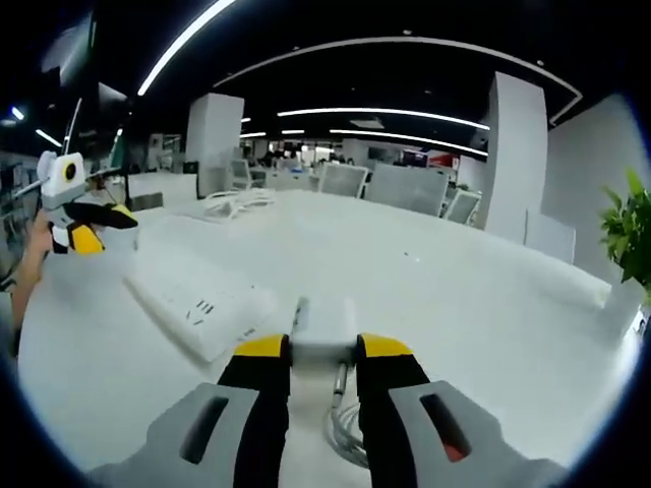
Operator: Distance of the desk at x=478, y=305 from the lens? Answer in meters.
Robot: Close to 0.245 m.
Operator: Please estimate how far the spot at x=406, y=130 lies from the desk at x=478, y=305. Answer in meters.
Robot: ~4.747 m
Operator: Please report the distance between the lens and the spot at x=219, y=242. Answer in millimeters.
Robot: That's 359 mm.
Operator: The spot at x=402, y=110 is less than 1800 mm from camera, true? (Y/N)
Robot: N
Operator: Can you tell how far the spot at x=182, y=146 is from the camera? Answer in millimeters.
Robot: About 4049 mm from the camera.
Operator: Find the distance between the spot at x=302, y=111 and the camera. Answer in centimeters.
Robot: Estimated at 420.2 cm.
